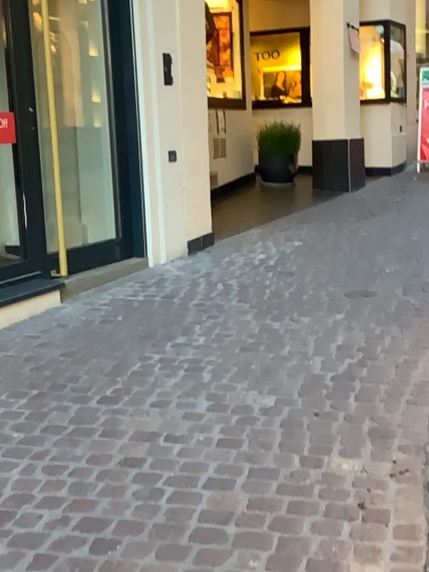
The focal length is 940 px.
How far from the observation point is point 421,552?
2.46 meters

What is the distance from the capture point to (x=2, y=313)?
15.7 ft

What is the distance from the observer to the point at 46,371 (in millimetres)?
4003

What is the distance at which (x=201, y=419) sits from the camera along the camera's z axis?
3.42 m

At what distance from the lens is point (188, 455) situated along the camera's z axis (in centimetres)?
312

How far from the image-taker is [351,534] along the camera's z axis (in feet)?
8.45

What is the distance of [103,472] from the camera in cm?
299

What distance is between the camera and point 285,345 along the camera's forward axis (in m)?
4.26
